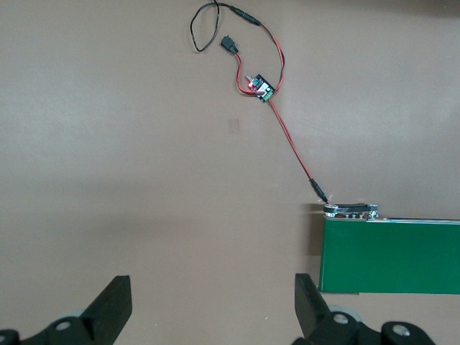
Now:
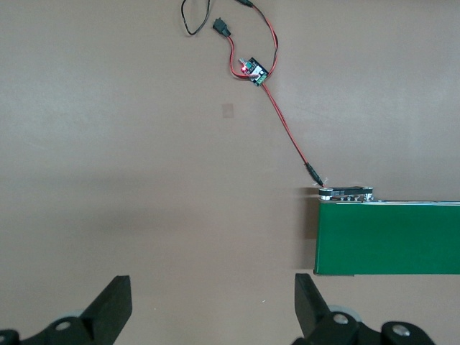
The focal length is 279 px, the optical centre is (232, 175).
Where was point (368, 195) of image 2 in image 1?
[373, 213]
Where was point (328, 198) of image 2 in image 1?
[333, 214]
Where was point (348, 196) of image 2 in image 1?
[353, 213]
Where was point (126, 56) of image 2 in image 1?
[135, 71]
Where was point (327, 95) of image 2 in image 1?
[332, 112]
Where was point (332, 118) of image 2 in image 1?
[337, 135]
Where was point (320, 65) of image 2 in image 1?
[325, 82]
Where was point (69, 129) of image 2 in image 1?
[75, 141]
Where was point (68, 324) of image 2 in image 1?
on the gripper
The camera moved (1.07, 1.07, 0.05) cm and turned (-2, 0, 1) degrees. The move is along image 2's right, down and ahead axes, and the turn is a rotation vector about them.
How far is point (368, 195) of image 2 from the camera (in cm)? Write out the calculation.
Same point in image 1: (373, 213)
Lens distortion: small
With the camera's turn undone = (373, 213) rotated by (2, 0, -1) degrees = (373, 201)
Shift in y = 201 - 195 = 6 px, too small to triangulate
Depth: about 57.6 cm
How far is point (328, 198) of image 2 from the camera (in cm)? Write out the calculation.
Same point in image 1: (333, 214)
Lens distortion: small
With the camera's turn undone = (333, 214) rotated by (2, 0, -1) degrees = (333, 202)
Shift in x = 333 - 328 = 5 px, too small to triangulate
Depth: about 54.7 cm
